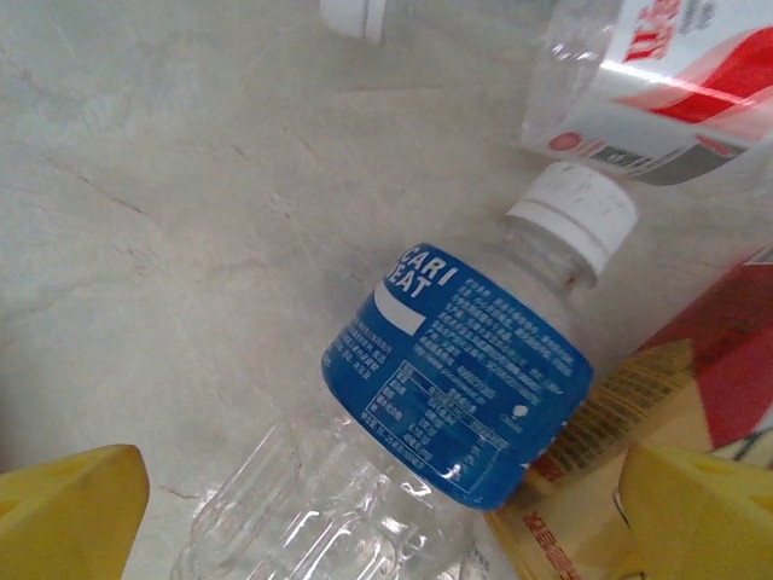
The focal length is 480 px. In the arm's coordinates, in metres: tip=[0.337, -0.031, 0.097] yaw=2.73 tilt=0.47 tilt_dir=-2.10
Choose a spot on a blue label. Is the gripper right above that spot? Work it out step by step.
Blue label: pixel (459, 398)
Going straight down, the gripper lands at: (379, 448)
Error right in the picture ≈ 0.018 m
Error up in the picture ≈ 0.011 m
Picture right, in the arm's axes = (cos(yaw), sin(yaw)) = (cos(2.73), sin(2.73)) = (-0.916, 0.400)
Picture up, in the arm's axes = (-sin(yaw), cos(yaw)) = (-0.400, -0.916)
Move = error right · picture right + error up · picture up = 0.018 · (-0.916, 0.400) + 0.011 · (-0.400, -0.916) = (-0.021, -0.003) m
Goal = tip + move = (0.337, -0.031) + (-0.021, -0.003) = (0.316, -0.034) m
Length of the move = √((-0.021)² + (-0.003)²) = 0.021 m
Lined up (within 0.02 m)? 0.021 ≥ 0.02, so no
